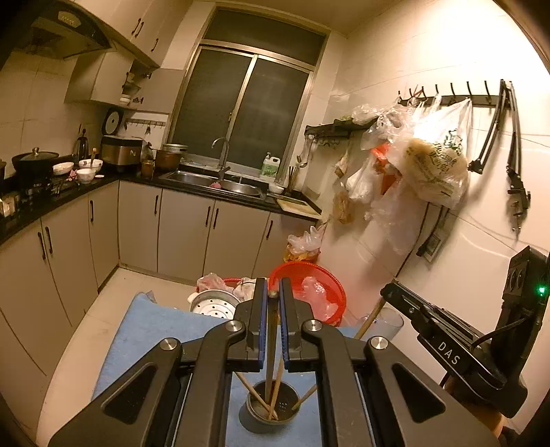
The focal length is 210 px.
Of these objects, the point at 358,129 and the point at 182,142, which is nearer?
the point at 358,129

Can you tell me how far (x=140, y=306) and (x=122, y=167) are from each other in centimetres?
112.7

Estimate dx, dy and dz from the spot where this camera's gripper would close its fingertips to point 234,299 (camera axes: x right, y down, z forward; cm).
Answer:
(-16.2, 25.9, 71.0)

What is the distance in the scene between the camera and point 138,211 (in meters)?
1.245

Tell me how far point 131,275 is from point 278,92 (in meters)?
2.016

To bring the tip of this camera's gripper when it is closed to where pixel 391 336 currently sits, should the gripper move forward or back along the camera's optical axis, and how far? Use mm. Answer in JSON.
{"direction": "forward", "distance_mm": 290}

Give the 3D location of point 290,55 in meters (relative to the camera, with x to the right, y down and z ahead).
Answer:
(0.157, -1.641, 1.495)

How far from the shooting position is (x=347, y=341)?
0.070 m

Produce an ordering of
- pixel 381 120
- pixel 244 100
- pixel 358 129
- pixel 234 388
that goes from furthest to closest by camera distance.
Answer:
pixel 244 100 → pixel 358 129 → pixel 381 120 → pixel 234 388

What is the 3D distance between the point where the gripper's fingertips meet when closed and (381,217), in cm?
62.2

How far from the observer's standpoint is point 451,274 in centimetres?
44.1

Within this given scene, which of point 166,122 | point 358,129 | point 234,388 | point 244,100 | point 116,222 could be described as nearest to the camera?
point 234,388

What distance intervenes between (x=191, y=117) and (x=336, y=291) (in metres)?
1.795

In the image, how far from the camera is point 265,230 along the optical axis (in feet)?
4.699

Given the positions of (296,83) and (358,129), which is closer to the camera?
(358,129)

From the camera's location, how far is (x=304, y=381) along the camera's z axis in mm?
375

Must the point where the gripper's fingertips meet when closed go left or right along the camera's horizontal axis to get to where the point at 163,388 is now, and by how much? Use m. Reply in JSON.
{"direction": "left", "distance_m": 0.034}

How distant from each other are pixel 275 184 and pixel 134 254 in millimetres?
1308

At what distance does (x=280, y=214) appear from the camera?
1398 millimetres

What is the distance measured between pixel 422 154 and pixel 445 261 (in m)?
0.322

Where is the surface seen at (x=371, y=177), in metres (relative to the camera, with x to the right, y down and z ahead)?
(0.434, -0.228, 0.849)

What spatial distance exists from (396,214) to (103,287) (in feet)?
5.870

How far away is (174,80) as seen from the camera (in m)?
1.351

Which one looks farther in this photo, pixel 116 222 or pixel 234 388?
pixel 116 222

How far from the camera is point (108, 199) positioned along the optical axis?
1042 millimetres

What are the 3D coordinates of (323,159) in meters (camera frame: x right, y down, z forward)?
(0.378, -0.525, 1.510)

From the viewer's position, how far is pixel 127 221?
4.128ft
